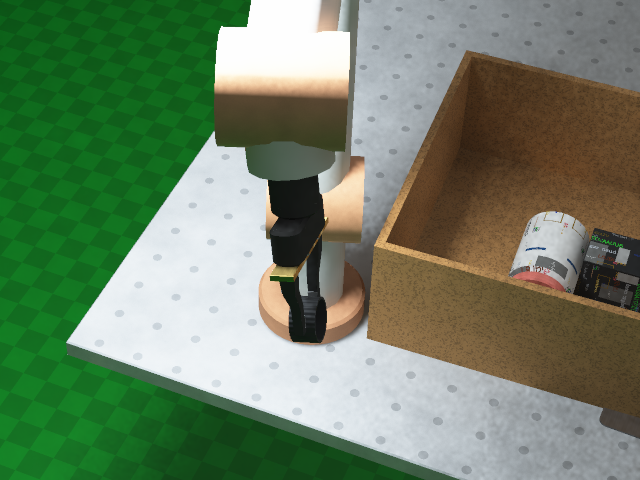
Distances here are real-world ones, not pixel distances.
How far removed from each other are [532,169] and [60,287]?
1.277 m

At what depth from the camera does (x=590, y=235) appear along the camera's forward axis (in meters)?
1.943

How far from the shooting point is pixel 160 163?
3240 millimetres

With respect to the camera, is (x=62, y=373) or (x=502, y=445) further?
(x=62, y=373)

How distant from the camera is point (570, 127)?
196.5cm

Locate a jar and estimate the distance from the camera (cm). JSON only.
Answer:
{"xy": [551, 251], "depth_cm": 180.2}

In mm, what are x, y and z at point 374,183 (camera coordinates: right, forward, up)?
(77, 2007, 80)

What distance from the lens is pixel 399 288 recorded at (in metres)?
1.722

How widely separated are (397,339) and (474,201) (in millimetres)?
290

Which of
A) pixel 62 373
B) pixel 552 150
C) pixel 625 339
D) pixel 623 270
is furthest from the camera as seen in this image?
pixel 62 373

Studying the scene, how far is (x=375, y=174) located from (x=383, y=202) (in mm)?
57

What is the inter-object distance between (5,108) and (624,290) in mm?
1950

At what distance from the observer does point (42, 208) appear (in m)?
3.129

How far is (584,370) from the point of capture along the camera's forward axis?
1.706 m

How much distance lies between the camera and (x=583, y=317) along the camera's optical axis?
164.5cm

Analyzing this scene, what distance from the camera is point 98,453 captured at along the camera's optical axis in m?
2.680

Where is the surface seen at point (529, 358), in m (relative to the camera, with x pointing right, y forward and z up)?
(0.254, 1.726, -0.144)

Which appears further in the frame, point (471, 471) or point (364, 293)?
point (364, 293)
